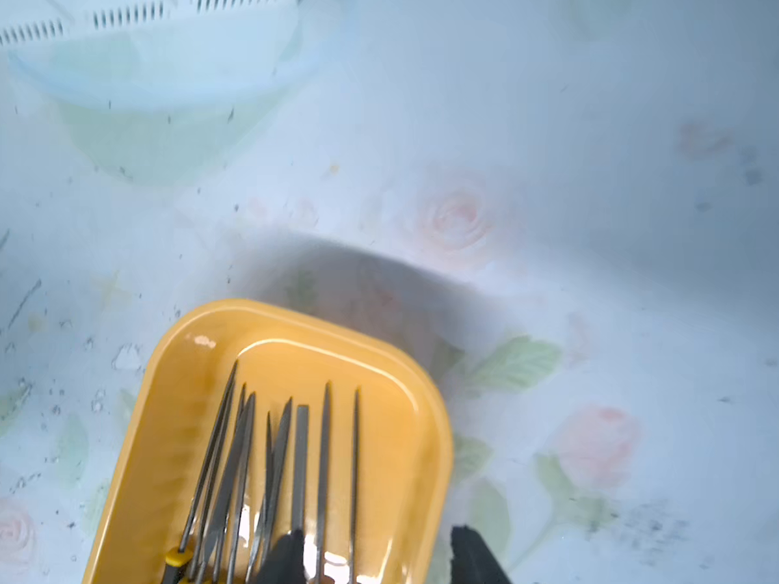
Tell me the gap between the fingertips and the shallow orange-yellow tray near (293,352). [cm] No need to be exact. Tell me briefly.
Estimated at 20 centimetres.
